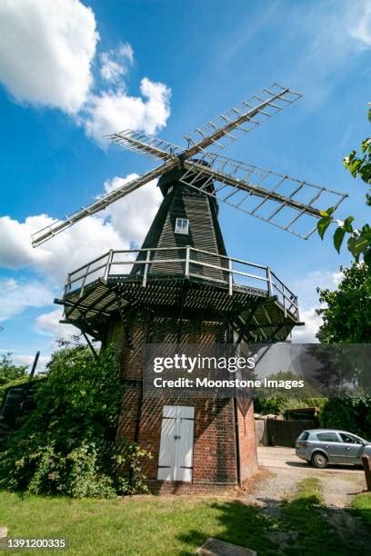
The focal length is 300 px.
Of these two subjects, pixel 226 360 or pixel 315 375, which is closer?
pixel 226 360

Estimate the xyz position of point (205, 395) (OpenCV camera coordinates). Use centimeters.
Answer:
(64, 369, 937)

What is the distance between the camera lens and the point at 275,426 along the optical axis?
2295cm

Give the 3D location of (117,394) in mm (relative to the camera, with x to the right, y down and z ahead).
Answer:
(-2152, 3713, 9508)

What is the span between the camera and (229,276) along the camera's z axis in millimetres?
8633

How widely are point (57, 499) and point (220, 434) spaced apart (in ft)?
15.2

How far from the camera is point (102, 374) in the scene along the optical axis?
9859mm

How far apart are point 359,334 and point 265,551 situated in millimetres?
12797

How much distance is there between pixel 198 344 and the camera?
9914mm

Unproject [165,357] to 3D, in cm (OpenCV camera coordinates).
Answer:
(-64, 259, 973)

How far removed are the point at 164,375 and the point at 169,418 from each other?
126 centimetres

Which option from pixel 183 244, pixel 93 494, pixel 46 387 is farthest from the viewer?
pixel 183 244

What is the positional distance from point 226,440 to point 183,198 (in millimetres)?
9561

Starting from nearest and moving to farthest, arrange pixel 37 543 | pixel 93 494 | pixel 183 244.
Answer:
pixel 37 543 → pixel 93 494 → pixel 183 244

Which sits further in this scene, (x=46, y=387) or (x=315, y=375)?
(x=315, y=375)

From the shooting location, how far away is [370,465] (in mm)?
8867

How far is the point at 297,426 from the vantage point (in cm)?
2239

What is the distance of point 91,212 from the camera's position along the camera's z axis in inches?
561

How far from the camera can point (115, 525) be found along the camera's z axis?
6176mm

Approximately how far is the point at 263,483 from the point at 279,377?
9.08 metres

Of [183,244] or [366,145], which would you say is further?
[183,244]

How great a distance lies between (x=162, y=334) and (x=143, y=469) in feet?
12.8

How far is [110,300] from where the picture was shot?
35.3ft
